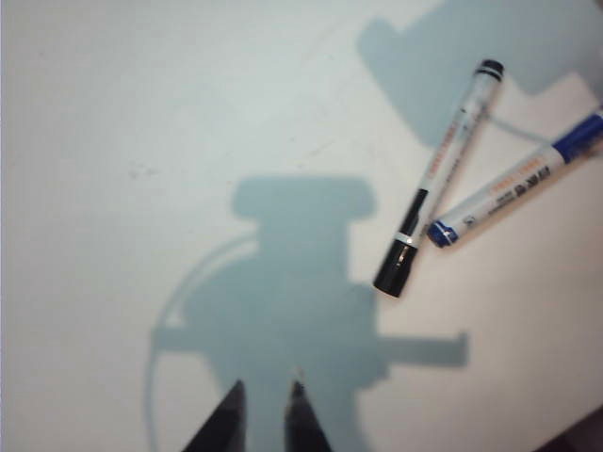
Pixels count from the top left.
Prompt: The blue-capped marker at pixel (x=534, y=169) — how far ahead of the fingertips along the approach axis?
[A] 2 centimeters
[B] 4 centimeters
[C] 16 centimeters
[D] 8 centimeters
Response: C

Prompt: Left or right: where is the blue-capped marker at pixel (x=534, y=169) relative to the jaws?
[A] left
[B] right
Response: B

